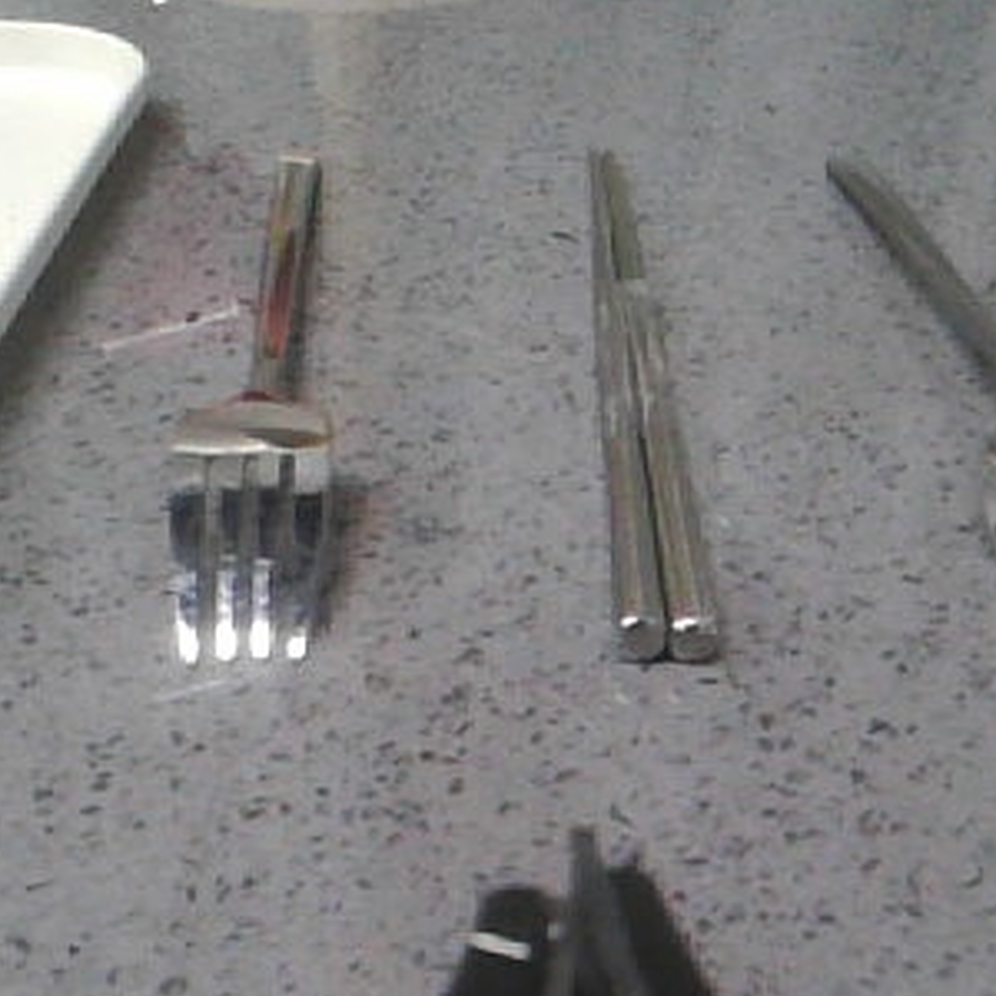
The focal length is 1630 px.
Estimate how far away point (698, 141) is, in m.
0.396
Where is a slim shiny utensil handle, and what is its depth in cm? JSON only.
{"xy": [878, 200], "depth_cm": 35.7}
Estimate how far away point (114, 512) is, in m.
0.253
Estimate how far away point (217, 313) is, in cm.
31.0
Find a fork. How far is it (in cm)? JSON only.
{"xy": [250, 516], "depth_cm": 23.0}
